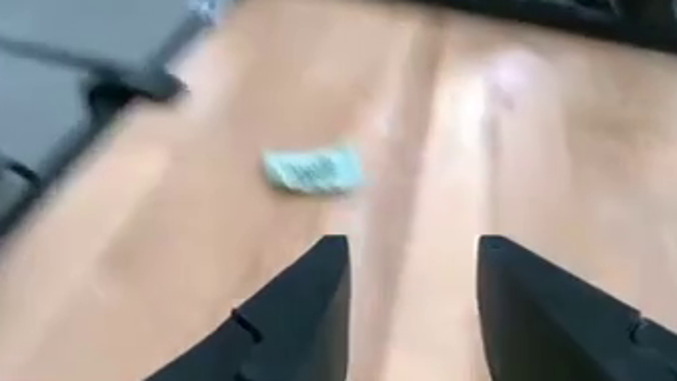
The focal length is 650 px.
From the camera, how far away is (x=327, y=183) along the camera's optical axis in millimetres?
366

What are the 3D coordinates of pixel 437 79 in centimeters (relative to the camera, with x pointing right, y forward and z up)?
(7.4, 48.2, 8.4)

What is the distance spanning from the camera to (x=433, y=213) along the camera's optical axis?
36.0cm

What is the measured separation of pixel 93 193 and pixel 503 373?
0.292 m

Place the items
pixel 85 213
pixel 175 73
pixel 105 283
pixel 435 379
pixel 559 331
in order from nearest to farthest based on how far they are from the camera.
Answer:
1. pixel 559 331
2. pixel 435 379
3. pixel 105 283
4. pixel 85 213
5. pixel 175 73

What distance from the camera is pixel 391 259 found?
1.076 feet

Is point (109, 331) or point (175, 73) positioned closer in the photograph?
point (109, 331)

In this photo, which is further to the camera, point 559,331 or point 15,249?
point 15,249

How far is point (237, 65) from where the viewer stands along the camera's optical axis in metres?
0.464

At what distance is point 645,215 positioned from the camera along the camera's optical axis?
1.247ft

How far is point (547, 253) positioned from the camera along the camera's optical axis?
0.345 meters

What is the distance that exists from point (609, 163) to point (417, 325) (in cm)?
20.2

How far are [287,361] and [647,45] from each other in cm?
59.4

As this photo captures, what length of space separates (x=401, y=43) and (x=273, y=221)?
0.242 m

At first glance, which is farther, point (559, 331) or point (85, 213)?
point (85, 213)

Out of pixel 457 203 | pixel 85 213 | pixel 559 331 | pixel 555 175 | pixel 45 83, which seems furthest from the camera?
pixel 45 83

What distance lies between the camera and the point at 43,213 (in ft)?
1.069

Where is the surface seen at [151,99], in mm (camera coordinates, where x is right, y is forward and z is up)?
(-119, 413, 58)

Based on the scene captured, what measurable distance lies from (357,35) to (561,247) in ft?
0.850

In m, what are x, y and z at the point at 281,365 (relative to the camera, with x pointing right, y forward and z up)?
(-0.006, 0.065, -0.017)

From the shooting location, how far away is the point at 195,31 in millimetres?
498

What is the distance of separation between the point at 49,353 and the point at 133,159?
0.131 meters

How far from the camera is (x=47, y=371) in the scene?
25.8cm
